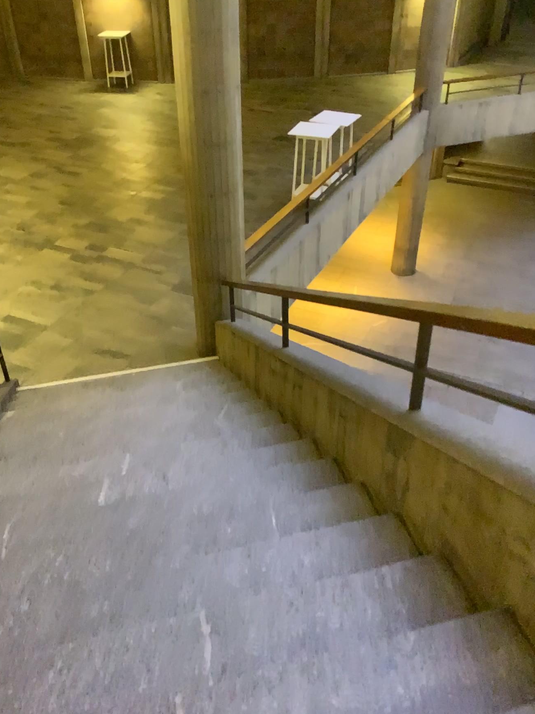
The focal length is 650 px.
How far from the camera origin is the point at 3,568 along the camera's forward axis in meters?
2.52

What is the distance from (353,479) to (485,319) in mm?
1340

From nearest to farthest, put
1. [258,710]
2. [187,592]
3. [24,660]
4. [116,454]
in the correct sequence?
[258,710], [24,660], [187,592], [116,454]

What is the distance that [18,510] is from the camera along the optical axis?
121 inches

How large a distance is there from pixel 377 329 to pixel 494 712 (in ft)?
5.07

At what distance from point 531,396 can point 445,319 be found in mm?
343

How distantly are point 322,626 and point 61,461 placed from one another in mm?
2294

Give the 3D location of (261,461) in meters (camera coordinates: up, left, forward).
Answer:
(-0.54, 0.03, 3.38)

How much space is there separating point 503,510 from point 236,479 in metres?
1.63

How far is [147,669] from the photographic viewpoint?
1810 mm

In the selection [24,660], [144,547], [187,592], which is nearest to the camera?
[24,660]

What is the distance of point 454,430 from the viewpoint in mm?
2196

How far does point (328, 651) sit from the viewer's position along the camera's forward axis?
70.7 inches

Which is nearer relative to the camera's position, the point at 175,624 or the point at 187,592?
the point at 175,624

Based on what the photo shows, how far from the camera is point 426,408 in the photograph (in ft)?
7.81

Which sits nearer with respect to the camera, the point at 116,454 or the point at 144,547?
the point at 144,547

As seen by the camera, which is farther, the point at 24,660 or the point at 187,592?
the point at 187,592

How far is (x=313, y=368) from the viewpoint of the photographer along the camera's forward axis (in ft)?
11.1

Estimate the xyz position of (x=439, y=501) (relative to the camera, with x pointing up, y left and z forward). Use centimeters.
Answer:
(-47, -56, 213)

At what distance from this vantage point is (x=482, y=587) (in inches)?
76.1

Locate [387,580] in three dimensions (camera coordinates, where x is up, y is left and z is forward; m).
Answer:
(-0.72, -0.39, 2.10)

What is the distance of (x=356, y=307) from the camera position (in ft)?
8.50

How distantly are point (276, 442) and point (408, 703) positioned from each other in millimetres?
2121
